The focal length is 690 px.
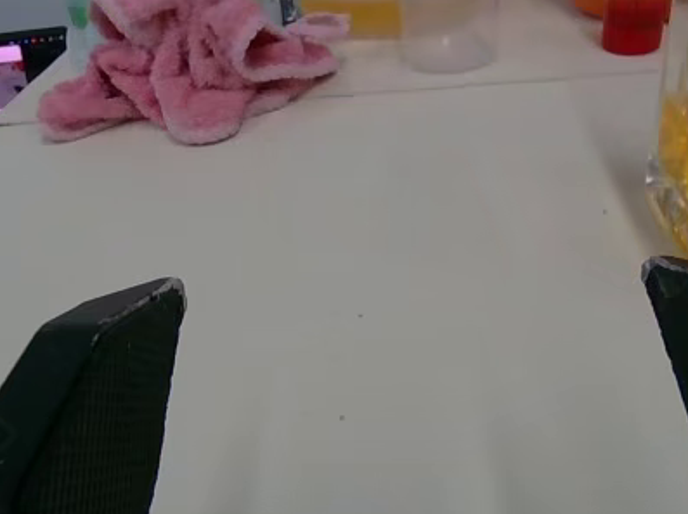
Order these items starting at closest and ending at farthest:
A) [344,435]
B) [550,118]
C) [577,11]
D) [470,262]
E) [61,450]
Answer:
[61,450]
[344,435]
[470,262]
[550,118]
[577,11]

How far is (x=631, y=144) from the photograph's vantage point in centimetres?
34.5

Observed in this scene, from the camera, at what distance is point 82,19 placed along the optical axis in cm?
54.8

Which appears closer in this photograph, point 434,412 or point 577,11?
point 434,412

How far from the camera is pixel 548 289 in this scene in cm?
26.1

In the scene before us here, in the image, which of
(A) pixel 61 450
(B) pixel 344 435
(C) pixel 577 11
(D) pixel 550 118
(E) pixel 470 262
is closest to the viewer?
(A) pixel 61 450

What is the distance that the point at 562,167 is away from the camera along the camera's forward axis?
1.096 feet

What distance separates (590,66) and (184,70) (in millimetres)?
259

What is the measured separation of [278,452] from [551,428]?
0.274ft

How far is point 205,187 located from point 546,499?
241mm

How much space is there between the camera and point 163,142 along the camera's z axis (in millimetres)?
418

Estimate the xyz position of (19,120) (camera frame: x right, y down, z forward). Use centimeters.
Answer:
(-22.5, -9.5, 47.1)

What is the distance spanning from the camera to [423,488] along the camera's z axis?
0.196 meters

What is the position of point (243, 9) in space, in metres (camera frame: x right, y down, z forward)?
(-0.060, -0.149, 0.404)

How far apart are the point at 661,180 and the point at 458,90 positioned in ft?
0.555

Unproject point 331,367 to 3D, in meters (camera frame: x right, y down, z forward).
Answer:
(-0.004, 0.038, 0.238)

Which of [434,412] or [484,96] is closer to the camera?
[434,412]

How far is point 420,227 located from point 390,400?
0.102m

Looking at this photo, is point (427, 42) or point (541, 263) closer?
point (541, 263)

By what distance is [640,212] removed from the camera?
29.6cm

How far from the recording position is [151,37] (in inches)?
16.60

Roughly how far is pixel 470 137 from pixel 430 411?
0.198m

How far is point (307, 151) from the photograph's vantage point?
1.265 ft
